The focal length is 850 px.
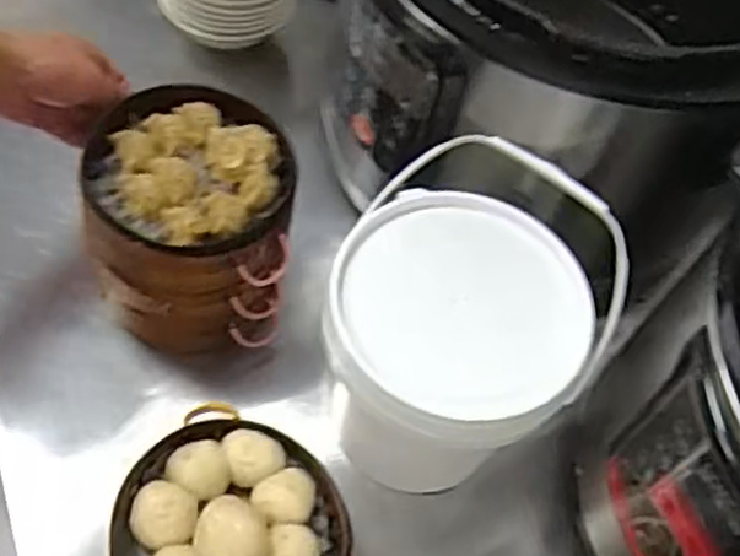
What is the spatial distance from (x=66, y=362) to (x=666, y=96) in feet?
1.690

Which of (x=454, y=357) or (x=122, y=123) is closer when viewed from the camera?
(x=454, y=357)

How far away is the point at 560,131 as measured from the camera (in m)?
0.645

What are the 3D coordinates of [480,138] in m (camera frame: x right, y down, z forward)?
(0.082, -0.105, 0.639)

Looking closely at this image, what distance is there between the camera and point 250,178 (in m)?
0.658

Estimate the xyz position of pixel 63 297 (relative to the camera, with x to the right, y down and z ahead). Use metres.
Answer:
(-0.270, 0.018, 0.729)

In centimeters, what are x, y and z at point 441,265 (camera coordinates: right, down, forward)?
(4.9, -0.9, 59.5)

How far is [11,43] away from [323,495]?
0.415 meters

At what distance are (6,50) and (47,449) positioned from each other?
32.8 centimetres

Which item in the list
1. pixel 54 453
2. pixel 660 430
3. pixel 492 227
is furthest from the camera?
pixel 54 453

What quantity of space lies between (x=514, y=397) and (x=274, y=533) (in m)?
0.199

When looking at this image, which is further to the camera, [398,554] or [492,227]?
[398,554]

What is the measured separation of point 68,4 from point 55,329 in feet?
1.627

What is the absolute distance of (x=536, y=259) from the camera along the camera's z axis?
609 millimetres

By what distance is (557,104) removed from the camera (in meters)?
0.614

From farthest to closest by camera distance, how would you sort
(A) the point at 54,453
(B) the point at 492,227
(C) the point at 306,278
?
(C) the point at 306,278, (A) the point at 54,453, (B) the point at 492,227

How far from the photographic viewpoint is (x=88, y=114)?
2.167ft

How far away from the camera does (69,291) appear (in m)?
0.732

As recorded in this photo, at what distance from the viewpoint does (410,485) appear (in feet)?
2.312

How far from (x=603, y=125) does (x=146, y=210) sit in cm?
34.2

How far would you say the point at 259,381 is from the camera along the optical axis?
0.843 m

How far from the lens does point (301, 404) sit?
0.850 metres

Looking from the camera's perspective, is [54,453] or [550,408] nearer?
[550,408]
